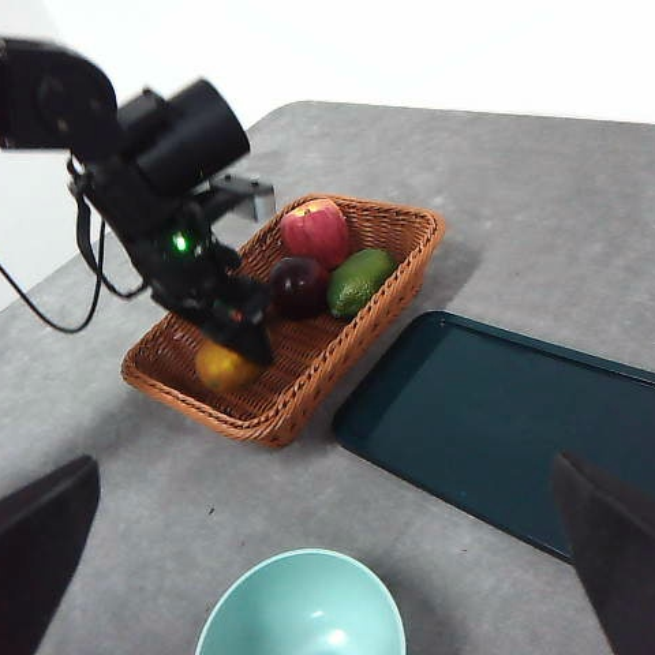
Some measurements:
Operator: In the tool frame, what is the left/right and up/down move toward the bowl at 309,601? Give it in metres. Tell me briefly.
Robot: Move 0.011 metres left and 0.233 metres down.
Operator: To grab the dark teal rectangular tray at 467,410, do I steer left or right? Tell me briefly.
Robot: It's right for the dark teal rectangular tray at 467,410.
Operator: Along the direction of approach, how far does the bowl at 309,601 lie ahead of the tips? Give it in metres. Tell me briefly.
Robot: 0.198 metres along the approach axis.
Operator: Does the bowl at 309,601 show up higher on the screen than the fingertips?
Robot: No.
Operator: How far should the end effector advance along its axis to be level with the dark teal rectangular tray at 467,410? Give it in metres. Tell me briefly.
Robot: I'd say 0.323 metres.
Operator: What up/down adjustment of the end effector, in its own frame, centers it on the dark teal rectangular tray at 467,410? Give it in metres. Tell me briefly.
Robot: Move the gripper 0.165 metres down.
